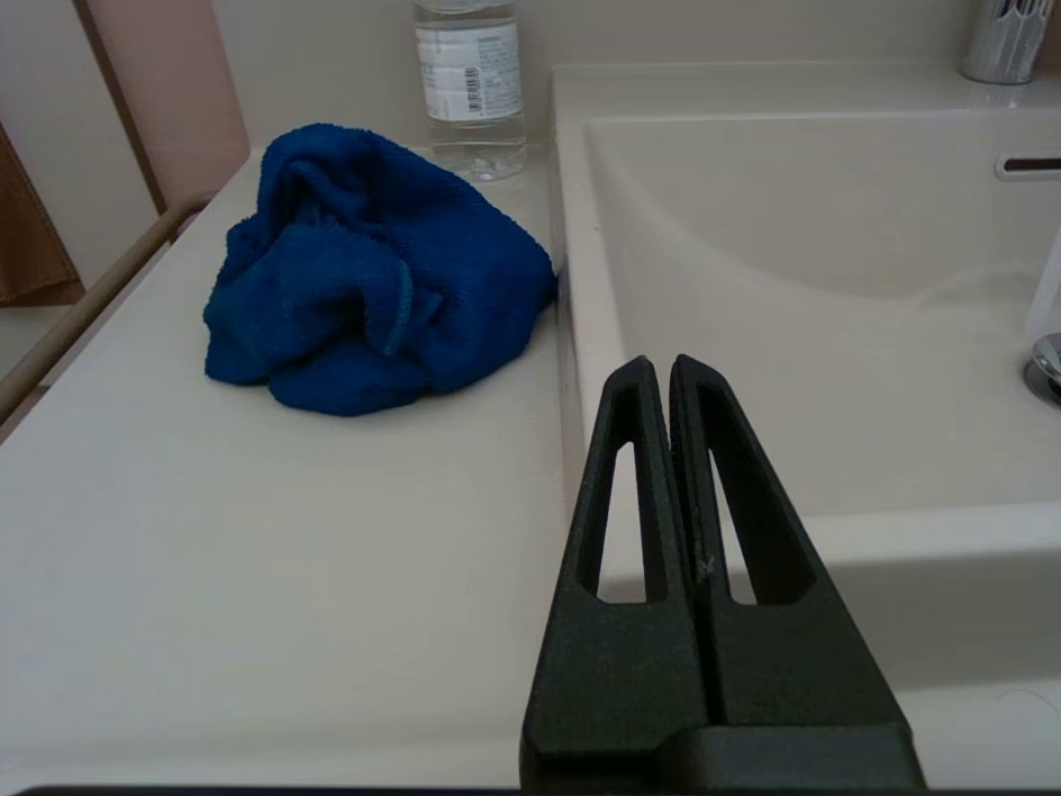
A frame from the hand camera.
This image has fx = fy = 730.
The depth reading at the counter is 0.25 m.
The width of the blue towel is 0.14 m.
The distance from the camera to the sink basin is 0.39 m.
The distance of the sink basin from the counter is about 0.34 m.
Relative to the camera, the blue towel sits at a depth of 0.26 m.
